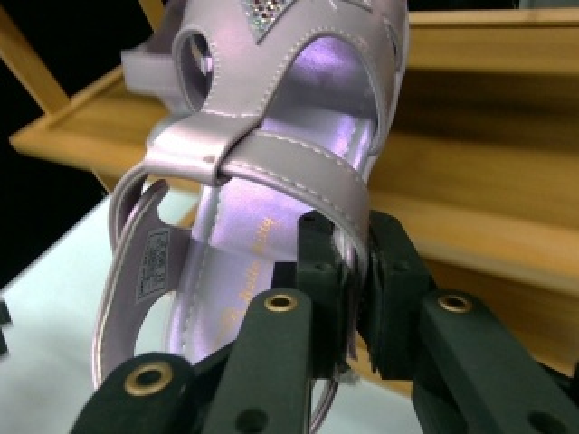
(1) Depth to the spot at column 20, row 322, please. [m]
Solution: 0.449 m
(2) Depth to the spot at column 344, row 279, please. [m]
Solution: 0.080 m
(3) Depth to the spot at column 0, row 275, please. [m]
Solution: 0.860 m
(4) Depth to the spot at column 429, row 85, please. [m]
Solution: 0.236 m
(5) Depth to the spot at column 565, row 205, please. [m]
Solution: 0.149 m
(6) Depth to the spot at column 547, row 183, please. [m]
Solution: 0.160 m
